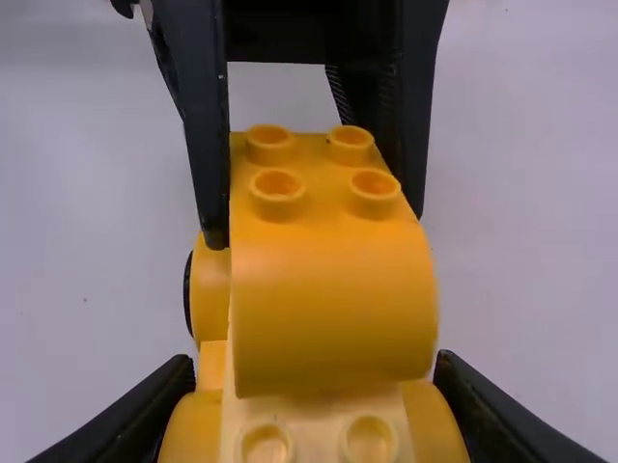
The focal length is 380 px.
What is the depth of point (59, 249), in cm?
14.2
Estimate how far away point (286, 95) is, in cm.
23.0
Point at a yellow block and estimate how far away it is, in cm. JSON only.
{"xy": [333, 291], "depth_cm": 5.5}
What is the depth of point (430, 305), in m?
0.06
